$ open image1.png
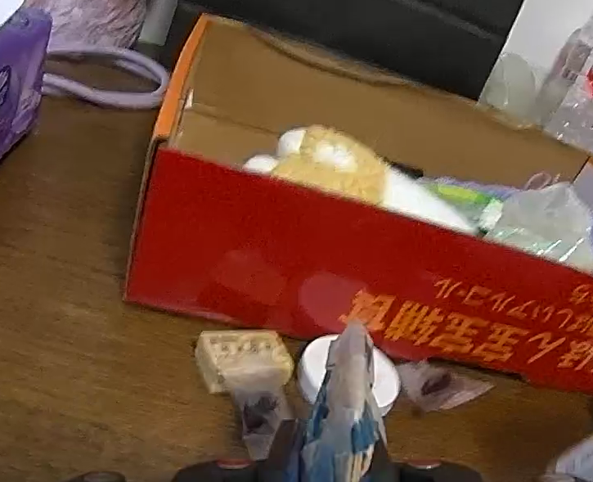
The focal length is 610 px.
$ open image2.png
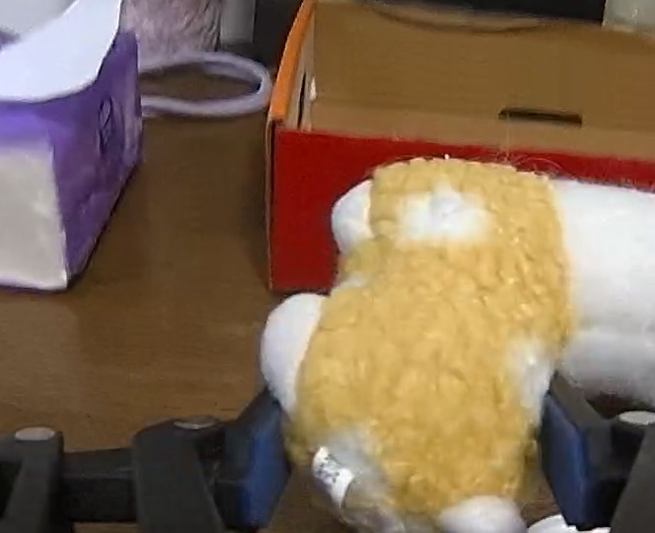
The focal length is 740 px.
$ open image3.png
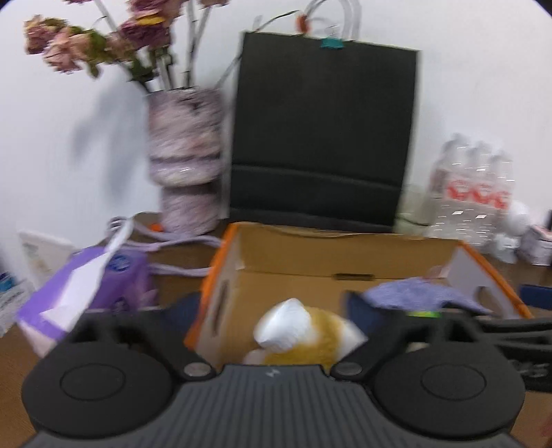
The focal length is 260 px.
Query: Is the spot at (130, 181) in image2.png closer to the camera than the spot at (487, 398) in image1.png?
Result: no
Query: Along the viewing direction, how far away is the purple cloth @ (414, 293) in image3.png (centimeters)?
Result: about 27.1cm
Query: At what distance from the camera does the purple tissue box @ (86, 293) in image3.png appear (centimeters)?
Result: about 15.1cm
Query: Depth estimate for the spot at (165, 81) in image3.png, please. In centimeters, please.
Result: about 30.7cm
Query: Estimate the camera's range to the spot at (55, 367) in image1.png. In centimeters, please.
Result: about 20.4cm
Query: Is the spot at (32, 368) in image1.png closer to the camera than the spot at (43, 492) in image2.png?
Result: no
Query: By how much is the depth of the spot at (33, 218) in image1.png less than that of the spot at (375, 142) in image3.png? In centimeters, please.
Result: 4.8cm
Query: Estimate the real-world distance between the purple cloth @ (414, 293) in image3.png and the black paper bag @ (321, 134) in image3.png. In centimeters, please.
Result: about 24.0cm
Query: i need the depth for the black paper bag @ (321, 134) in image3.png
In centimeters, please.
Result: about 33.3cm
